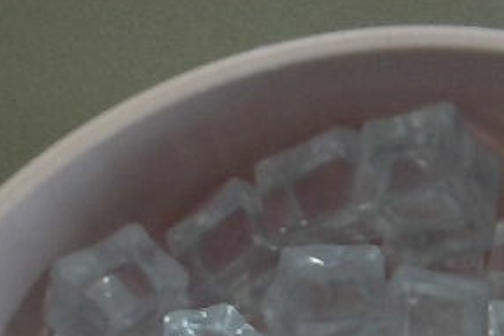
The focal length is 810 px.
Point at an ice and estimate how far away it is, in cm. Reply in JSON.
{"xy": [326, 298], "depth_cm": 17.4}
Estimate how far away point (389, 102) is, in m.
0.149
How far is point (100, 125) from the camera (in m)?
0.124
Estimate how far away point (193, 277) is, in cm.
18.3
